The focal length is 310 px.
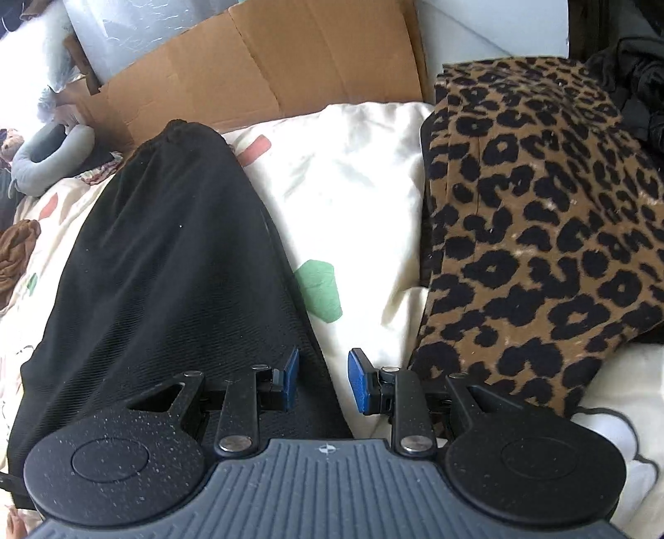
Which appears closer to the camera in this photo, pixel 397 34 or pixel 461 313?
pixel 461 313

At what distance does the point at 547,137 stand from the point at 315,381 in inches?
7.75

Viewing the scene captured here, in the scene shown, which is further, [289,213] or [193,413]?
[289,213]

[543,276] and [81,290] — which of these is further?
[81,290]

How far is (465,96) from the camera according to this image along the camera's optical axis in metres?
0.179

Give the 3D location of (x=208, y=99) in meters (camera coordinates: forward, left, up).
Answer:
(0.463, 0.221, 0.334)

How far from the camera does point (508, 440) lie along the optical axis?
2.10 inches

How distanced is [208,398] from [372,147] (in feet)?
0.917

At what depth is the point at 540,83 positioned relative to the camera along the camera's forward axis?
0.185m

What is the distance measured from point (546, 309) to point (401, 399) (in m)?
0.108

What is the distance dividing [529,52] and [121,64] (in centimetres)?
78.5

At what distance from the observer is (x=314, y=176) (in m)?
0.290

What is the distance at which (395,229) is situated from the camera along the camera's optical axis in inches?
8.23

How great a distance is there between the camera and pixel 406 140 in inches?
10.83

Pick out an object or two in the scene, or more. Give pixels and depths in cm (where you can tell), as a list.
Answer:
- folded leopard-print garment [540, 228]: 13.5 cm
- cardboard [257, 66]: 37.2 cm
- grey neck pillow [50, 158]
- black garment [166, 270]

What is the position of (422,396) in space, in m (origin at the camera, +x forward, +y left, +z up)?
(0.077, -0.025, -0.031)

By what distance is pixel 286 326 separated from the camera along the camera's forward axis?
0.162 meters

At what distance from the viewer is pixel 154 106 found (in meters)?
0.521
